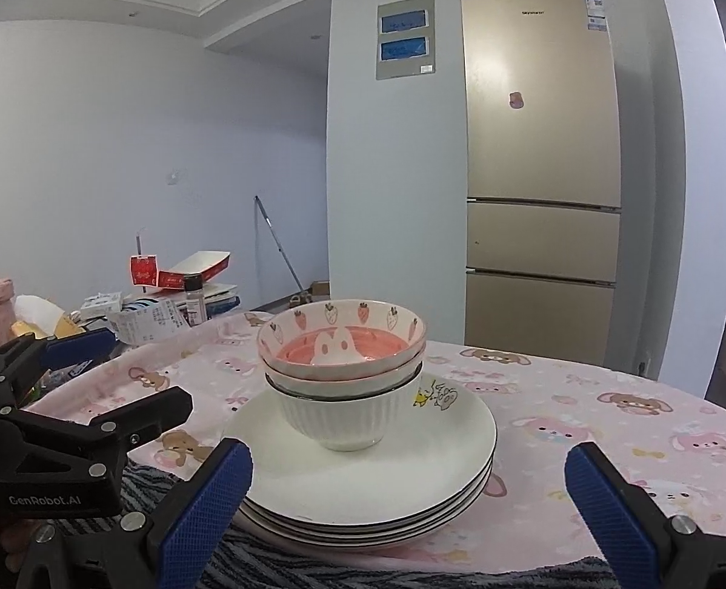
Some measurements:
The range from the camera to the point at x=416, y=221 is 186.5 cm.
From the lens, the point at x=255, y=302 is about 332.4 cm away.
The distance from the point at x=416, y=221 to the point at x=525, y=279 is 82.1 cm.
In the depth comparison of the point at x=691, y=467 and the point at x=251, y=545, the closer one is the point at x=251, y=545.
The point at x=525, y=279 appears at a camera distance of 115.7 cm.
